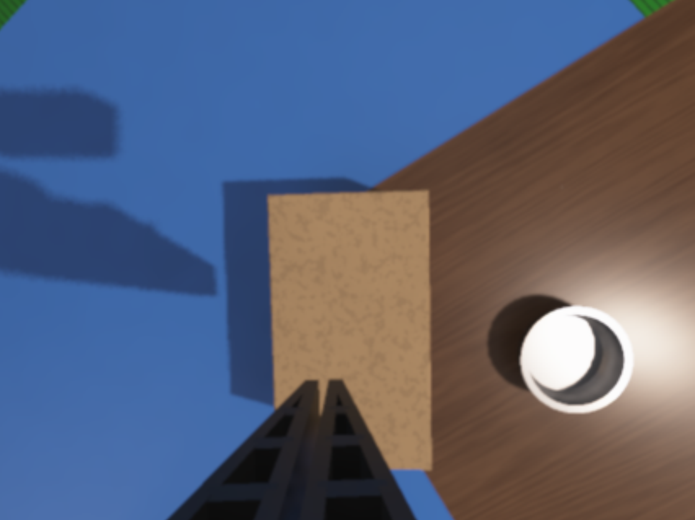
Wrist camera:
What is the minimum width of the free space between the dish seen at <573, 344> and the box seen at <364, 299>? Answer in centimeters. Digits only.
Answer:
5.7
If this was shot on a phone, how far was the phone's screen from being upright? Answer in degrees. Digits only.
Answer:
84
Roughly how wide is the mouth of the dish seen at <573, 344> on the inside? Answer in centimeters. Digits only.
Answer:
5.3
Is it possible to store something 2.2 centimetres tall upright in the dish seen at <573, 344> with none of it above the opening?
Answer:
no
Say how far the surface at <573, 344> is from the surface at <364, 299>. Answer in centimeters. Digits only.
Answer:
13.8
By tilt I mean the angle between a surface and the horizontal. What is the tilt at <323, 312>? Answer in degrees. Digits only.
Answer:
0
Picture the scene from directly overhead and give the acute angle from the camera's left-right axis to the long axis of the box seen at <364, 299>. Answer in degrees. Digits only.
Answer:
89
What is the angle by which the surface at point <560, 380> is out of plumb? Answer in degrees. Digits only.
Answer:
89
